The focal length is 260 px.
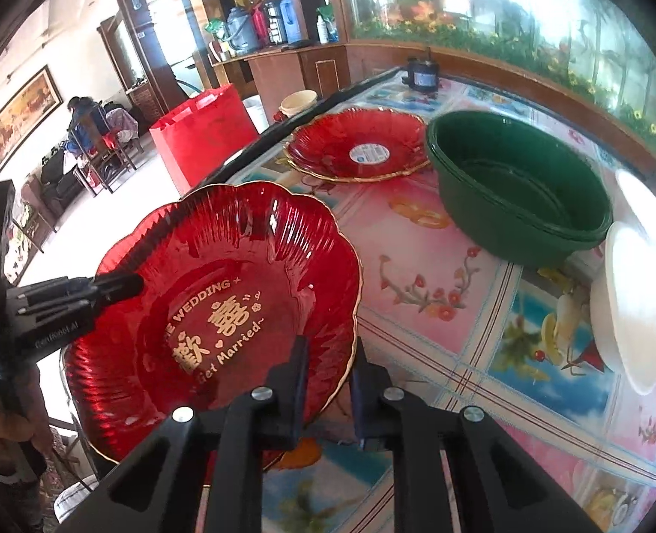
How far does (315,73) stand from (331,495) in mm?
1534

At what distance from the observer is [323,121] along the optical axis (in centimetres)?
29.5

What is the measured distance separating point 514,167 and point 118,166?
3.428 m

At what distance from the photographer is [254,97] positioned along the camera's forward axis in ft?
5.400

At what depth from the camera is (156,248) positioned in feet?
0.574

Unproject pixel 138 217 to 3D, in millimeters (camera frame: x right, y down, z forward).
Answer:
(-1442, -391, 1617)

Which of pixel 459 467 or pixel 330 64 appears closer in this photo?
pixel 459 467

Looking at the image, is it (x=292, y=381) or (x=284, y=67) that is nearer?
(x=292, y=381)

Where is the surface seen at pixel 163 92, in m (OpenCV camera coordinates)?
(-2.064, -2.228, 2.316)

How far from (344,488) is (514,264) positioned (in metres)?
0.200

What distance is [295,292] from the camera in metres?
0.174

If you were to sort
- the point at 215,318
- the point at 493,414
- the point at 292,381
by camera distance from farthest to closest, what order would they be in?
the point at 215,318 → the point at 493,414 → the point at 292,381

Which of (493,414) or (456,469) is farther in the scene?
(493,414)

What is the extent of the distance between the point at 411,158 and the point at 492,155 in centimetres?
9.6

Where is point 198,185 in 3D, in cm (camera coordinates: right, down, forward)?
(-16.1, -10.2, 29.1)

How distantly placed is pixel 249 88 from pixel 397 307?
2139 mm

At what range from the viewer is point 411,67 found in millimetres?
372

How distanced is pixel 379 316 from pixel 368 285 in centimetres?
2.5

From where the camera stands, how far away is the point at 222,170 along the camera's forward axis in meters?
0.300

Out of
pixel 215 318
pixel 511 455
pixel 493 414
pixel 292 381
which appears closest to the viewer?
pixel 511 455

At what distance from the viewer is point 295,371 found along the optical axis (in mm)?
88

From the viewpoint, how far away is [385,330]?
164 millimetres

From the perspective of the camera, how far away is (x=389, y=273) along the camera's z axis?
18.7cm
